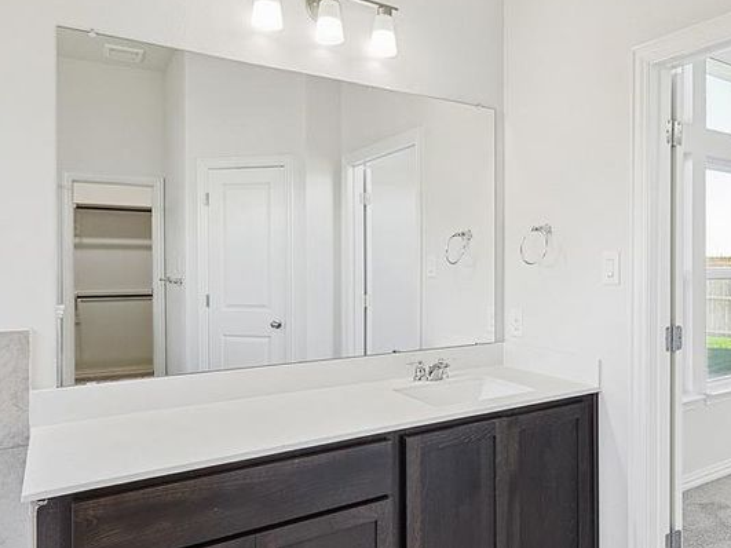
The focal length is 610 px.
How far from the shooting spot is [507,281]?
2.72m

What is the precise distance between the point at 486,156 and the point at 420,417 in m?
1.33

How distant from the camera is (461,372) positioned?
8.57 ft

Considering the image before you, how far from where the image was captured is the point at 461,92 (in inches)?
104

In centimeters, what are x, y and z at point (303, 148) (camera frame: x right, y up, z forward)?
(-22, 48, 233)

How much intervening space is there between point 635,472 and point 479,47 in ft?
6.15

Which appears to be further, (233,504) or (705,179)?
(705,179)

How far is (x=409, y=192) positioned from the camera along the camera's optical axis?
2579 millimetres

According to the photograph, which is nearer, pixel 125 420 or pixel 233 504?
pixel 233 504

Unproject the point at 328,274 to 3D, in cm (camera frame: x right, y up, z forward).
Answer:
(-13, 0, 237)

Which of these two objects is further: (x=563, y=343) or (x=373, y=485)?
(x=563, y=343)

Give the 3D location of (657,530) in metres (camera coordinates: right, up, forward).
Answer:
(1.04, -0.92, 2.10)

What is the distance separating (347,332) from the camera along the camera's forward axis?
2.41 m

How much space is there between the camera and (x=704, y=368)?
3.50m

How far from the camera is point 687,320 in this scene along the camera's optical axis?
349 centimetres

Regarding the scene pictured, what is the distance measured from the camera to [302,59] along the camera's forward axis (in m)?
2.28

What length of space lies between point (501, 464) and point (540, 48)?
170 centimetres

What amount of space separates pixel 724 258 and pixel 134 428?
3656 mm

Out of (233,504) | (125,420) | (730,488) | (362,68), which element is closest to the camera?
(233,504)

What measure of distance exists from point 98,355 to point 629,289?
1776mm

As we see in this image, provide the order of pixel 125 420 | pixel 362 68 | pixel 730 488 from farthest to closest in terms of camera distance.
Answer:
pixel 730 488 > pixel 362 68 > pixel 125 420

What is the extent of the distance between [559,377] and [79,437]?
1.69 metres

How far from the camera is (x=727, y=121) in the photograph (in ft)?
12.5
